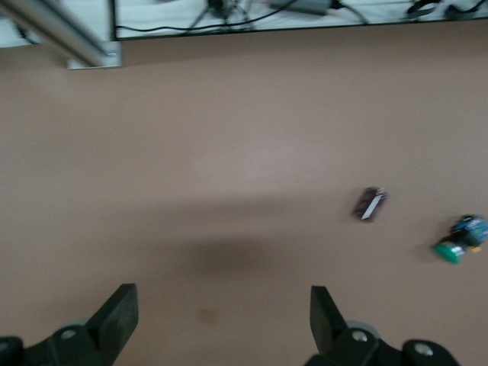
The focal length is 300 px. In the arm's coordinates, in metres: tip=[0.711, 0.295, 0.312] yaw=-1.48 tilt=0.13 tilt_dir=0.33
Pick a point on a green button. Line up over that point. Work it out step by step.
Green button: at (459, 240)
Going straight down, the gripper lands at: (243, 223)
Offset right in the picture ~ 0.332 m
Offset up in the picture ~ -0.027 m
Picture right, in the arm's axes = (cos(yaw), sin(yaw)) = (cos(-1.48), sin(-1.48)) = (0.091, -0.996)
Picture up, in the arm's axes = (-sin(yaw), cos(yaw)) = (0.996, 0.091)
Move = offset right * picture right + offset up * picture up = 0.332 * (0.091, -0.996) + (-0.027) * (0.996, 0.091) = (0.003, -0.333) m
Goal = tip + move = (0.711, 0.295) + (0.003, -0.333) = (0.714, -0.038) m
Length of the move = sqrt(0.003**2 + (-0.333)**2) = 0.333 m
Lined up to begin with (within 0.02 m)? 0.333 >= 0.02, so no
